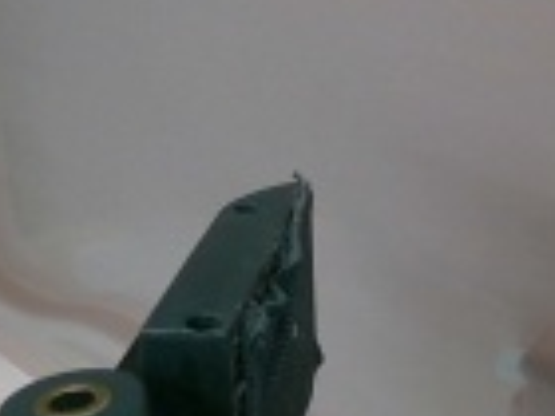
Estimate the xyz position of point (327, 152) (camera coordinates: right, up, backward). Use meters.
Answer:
(0.009, 0.010, -0.149)

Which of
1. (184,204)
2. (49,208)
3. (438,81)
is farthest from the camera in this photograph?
(49,208)

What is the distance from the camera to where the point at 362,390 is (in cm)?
16.1

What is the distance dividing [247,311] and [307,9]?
7.6 cm

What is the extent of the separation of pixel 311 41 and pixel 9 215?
11.6cm

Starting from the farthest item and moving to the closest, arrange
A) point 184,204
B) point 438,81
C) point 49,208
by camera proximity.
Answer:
point 49,208 > point 184,204 > point 438,81

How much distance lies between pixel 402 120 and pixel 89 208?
0.321 ft

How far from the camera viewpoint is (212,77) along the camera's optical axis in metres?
0.170

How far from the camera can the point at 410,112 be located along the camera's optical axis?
0.130m

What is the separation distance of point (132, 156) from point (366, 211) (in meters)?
0.067

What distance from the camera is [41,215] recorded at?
22.2 centimetres

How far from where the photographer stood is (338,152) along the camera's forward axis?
0.147 metres

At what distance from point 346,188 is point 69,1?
0.266ft

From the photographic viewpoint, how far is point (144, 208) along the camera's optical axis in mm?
194

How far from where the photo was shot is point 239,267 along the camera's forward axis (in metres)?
0.083

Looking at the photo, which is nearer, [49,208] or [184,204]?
[184,204]

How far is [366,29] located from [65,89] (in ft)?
0.300

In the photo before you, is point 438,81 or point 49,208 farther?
point 49,208

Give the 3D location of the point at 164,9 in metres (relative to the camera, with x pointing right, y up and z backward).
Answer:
(-0.021, 0.039, -0.173)

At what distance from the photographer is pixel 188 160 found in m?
0.180

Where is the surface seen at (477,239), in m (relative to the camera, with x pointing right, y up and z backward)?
(0.029, -0.005, -0.124)

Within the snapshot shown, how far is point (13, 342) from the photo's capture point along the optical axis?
0.788 ft
